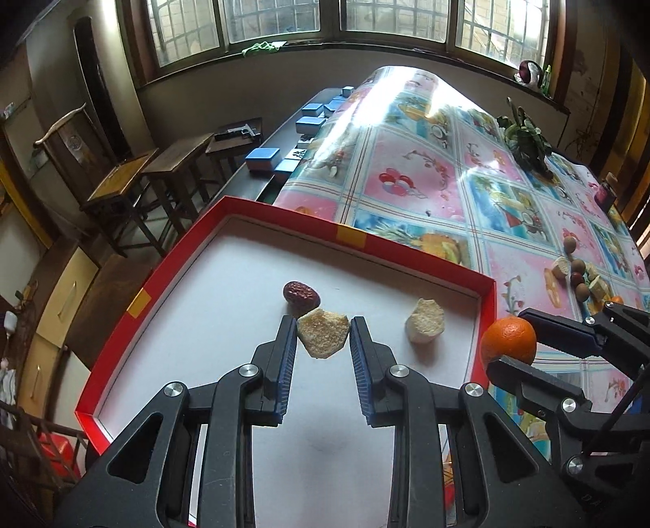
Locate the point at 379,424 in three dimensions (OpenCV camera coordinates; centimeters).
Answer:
(1.8, 5.0, 6.6)

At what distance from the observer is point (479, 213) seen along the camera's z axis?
0.265 meters

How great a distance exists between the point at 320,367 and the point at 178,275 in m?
0.149

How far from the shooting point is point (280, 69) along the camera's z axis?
3.269 feet

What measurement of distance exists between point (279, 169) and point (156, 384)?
0.268 meters

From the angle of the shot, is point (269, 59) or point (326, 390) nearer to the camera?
point (326, 390)

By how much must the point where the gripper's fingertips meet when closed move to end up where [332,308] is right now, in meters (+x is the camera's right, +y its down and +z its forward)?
(0.008, -0.002, 0.058)

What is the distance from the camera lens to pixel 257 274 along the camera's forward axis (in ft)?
0.679

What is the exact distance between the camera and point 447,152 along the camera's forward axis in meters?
0.324

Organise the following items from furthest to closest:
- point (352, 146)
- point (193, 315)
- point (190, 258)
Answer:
point (352, 146)
point (190, 258)
point (193, 315)

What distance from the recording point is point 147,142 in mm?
1260

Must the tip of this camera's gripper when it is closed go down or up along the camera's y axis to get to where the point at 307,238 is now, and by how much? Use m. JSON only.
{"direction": "up", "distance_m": 0.060}

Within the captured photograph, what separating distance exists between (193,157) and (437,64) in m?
1.269

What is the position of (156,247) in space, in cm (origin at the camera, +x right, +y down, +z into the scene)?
(-91.8, -10.1, 116.4)

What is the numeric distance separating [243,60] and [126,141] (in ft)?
2.858

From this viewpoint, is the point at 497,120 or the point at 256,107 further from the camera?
the point at 256,107

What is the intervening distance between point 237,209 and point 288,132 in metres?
0.216

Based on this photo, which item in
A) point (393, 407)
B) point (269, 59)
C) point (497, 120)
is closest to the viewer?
point (393, 407)

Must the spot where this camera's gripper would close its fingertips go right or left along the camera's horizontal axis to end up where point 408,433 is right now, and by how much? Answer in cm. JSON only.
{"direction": "right", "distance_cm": 2.3}

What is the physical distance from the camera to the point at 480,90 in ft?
2.719

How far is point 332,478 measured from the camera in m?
0.114

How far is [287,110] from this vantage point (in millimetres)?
1188

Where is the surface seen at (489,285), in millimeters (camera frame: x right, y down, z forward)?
(134, 16, 168)

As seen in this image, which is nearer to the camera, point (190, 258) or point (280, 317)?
point (280, 317)

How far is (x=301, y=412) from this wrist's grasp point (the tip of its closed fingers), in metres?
0.062

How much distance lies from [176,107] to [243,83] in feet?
1.748

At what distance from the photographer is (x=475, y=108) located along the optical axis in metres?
0.422
